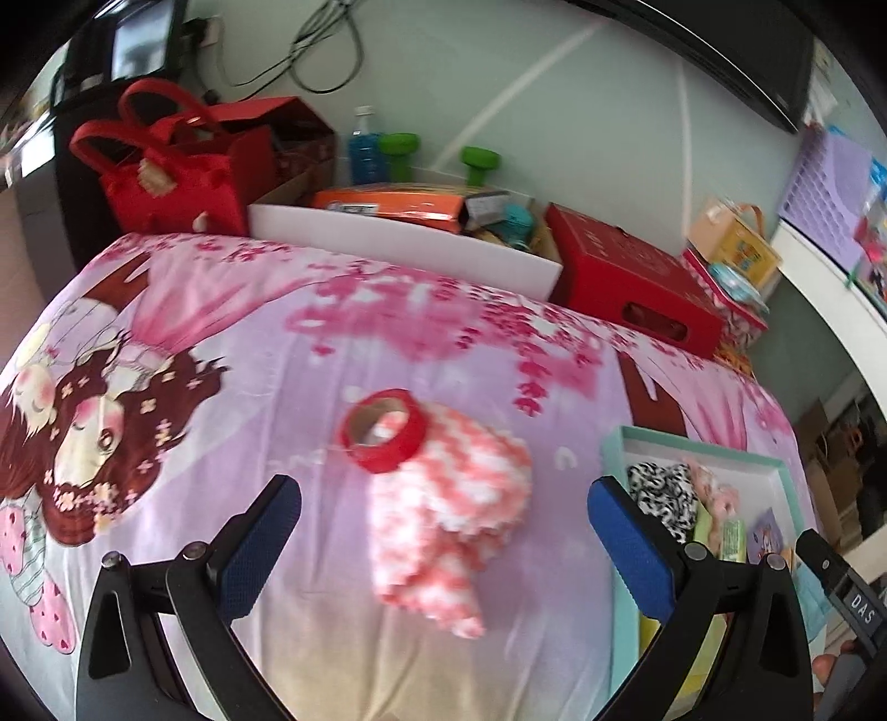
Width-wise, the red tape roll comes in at 5 centimeters.
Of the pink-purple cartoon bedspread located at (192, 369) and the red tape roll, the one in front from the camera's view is the red tape roll.
